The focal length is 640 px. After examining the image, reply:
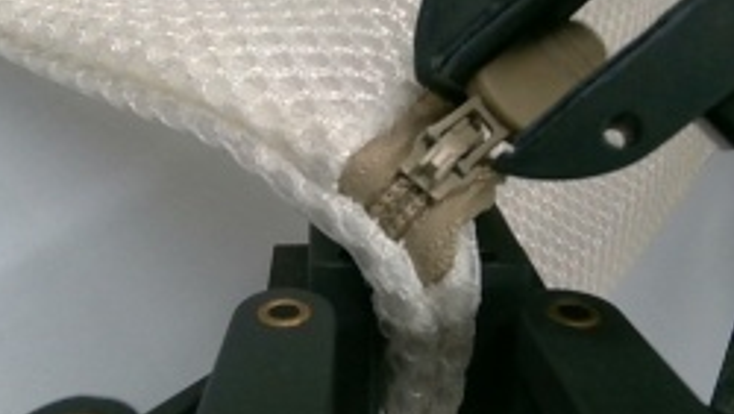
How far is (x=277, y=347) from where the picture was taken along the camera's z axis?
63mm

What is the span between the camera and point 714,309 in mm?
179

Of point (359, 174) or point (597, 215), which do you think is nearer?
point (359, 174)

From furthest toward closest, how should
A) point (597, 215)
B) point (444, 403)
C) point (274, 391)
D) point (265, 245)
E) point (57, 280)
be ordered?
point (597, 215), point (265, 245), point (57, 280), point (444, 403), point (274, 391)

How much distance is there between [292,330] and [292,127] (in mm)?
23

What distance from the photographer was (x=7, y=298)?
0.10 metres

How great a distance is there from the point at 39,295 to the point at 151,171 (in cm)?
3.1

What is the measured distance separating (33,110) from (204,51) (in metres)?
0.06

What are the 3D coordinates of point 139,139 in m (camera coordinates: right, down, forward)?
(-0.046, -0.013, 0.124)

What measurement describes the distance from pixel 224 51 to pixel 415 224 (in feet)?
0.10

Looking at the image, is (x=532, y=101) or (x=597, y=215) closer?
(x=532, y=101)

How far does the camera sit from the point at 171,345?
0.358 feet

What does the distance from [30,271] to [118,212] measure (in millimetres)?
18

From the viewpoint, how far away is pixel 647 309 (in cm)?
16.7

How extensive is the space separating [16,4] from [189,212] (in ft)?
0.17

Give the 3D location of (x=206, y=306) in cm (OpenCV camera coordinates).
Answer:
(-2.9, 1.8, 11.5)

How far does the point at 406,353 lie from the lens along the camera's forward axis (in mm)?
77

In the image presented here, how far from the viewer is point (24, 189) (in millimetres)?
110

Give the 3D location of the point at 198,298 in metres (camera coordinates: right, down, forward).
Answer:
(-0.031, 0.017, 0.115)

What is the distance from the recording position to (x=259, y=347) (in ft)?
0.21

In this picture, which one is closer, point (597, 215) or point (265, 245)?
point (265, 245)

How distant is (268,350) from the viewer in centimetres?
6.2

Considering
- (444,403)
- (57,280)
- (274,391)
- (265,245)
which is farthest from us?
(265,245)
